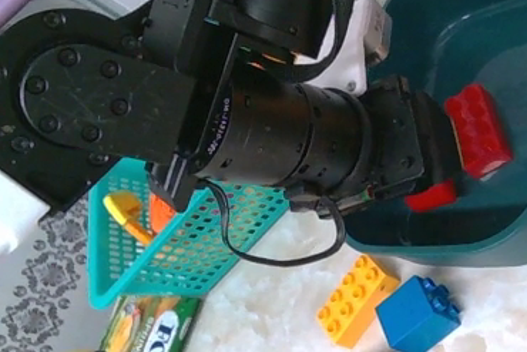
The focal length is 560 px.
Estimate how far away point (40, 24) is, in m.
0.184
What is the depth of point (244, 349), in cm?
50.2
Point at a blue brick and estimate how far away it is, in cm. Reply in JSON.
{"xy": [416, 314], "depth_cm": 35.3}
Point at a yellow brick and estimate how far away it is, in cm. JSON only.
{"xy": [355, 299], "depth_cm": 40.8}
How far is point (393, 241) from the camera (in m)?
0.410
